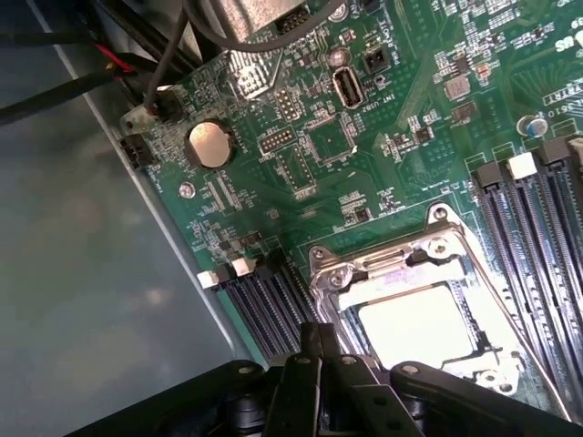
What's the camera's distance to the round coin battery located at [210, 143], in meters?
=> 0.156 meters
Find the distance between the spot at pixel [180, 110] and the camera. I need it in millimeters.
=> 158 millimeters
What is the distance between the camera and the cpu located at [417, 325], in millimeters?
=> 161 millimeters
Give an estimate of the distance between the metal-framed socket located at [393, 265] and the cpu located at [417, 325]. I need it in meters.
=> 0.031 meters
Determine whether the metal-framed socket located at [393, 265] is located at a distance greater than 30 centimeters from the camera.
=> no
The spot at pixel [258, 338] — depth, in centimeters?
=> 19.1 centimeters
